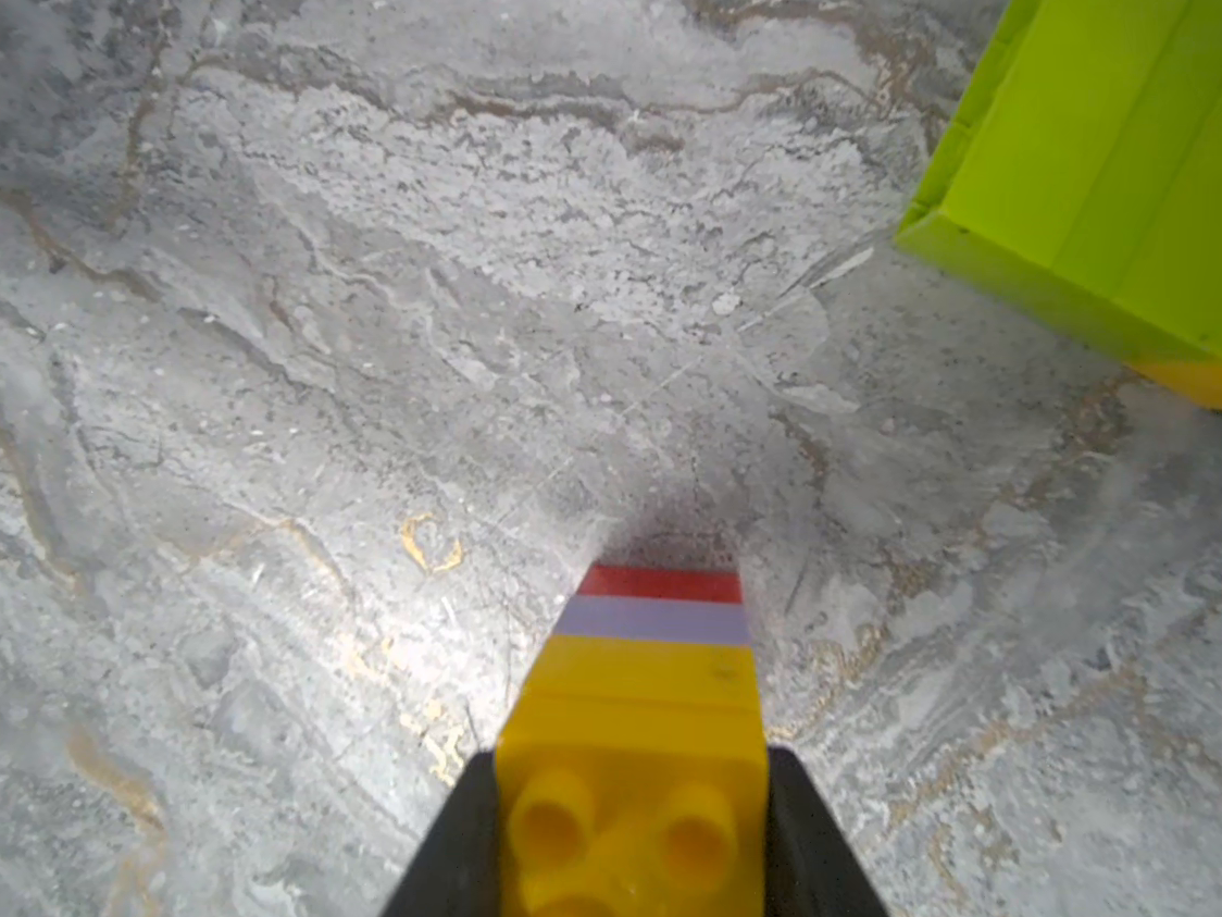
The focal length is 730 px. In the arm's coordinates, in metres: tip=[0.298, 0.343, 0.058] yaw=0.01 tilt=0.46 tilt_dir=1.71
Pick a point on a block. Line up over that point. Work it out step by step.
Block: pixel (631, 744)
Going straight down, the gripper lands at: (644, 795)
Error right in the picture: about -0.001 m
Error up in the picture: about 0.011 m
Picture right, in the arm's axes = (cos(yaw), sin(yaw)) = (cos(0.01), sin(0.01)) = (1.000, 0.010)
Picture up, in the arm's axes = (-sin(yaw), cos(yaw)) = (-0.010, 1.000)
Move = error right * picture right + error up * picture up = -0.001 * (1.000, 0.010) + 0.011 * (-0.010, 1.000) = (-0.001, 0.011) m
New position = tip + move = (0.298, 0.343) + (-0.001, 0.011) = (0.297, 0.354) m
Length of the move = sqrt((-0.001)^2 + 0.011^2) = 0.011 m
Lined up to begin with (within 0.02 m)? 0.011 < 0.02, so yes
